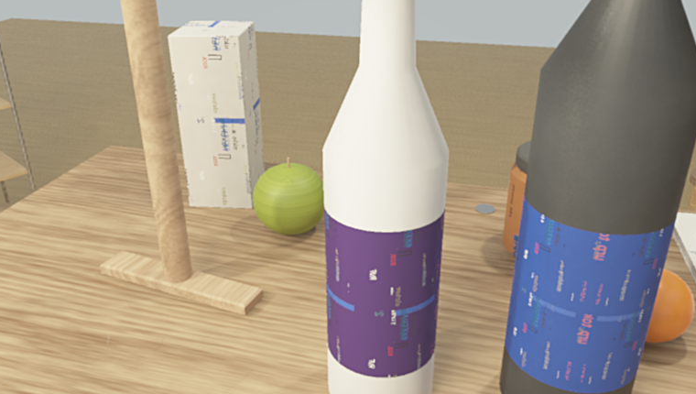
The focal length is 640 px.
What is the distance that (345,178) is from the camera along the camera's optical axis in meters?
0.368

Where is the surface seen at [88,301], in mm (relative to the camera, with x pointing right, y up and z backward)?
(-230, -93, -568)

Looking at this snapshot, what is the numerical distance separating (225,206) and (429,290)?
37.7 centimetres

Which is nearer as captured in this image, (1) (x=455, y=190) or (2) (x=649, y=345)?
(2) (x=649, y=345)

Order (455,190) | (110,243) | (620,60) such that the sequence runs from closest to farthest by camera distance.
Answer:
(620,60) < (110,243) < (455,190)

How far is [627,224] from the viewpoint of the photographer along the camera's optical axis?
356 mm

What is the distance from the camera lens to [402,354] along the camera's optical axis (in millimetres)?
416

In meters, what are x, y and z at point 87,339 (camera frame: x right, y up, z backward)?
(-0.212, -0.116, -0.521)

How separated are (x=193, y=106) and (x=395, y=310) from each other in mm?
378

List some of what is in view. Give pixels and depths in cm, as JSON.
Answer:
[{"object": "box", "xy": [218, 111], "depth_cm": 67.9}]

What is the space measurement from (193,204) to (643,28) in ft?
1.729

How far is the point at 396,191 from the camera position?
36.3cm

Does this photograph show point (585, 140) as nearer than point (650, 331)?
Yes

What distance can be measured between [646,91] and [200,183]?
505mm

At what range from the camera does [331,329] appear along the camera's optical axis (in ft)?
1.421

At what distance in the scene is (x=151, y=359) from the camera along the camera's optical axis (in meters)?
0.499

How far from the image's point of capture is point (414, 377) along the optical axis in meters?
0.430

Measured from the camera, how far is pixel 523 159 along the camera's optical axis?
589 millimetres
